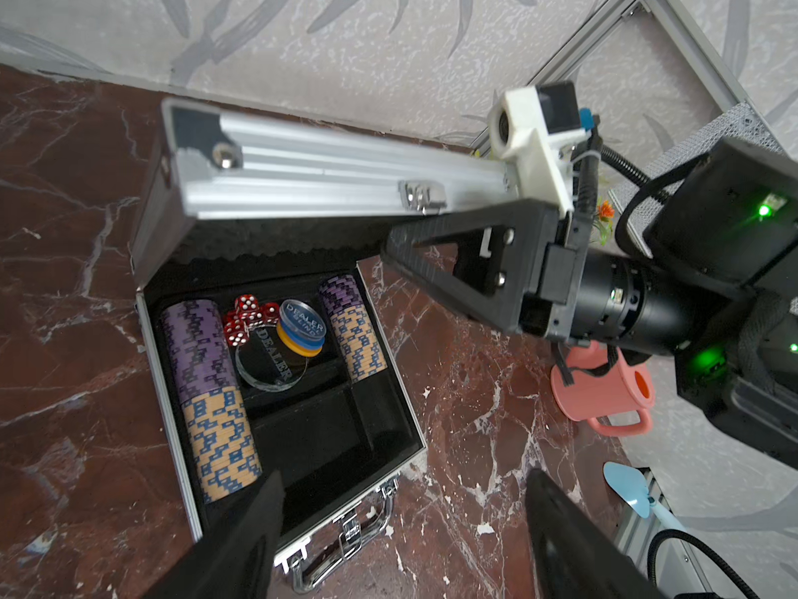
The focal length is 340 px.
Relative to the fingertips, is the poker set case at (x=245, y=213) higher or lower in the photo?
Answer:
higher
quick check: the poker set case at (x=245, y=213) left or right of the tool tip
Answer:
left
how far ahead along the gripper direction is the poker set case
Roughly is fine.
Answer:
about 0.05 metres
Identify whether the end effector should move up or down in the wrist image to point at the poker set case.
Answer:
up
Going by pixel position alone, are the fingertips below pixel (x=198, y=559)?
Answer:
no
